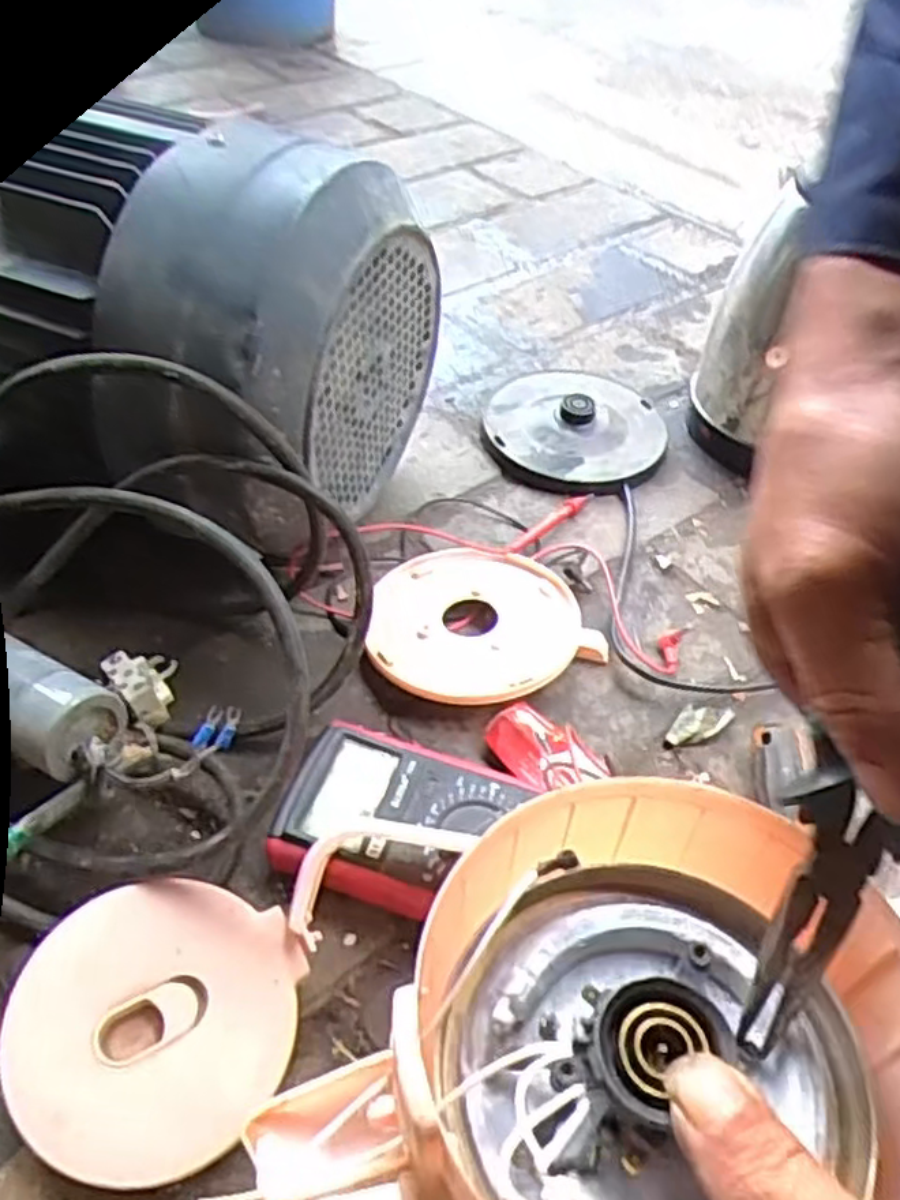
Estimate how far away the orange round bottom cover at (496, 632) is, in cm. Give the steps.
Edge pixels: (365, 642), (607, 642)
Actual span ≈ 15.6 cm
Span in pixels = 607 − 365 = 242 px
Focal length ≈ 920 px
Distance from the camera = focal length × actual span / span in pixels = 920 × 15.6 / 242 = 59.3 cm
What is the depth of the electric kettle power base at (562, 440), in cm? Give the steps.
Edge pixels: (480, 433), (668, 433)
Actual span ≈ 15.0 cm
Span in pixels = 668 − 480 = 188 px
Distance from the camera = focal length × actual span / span in pixels = 920 × 15.0 / 188 = 73.4 cm
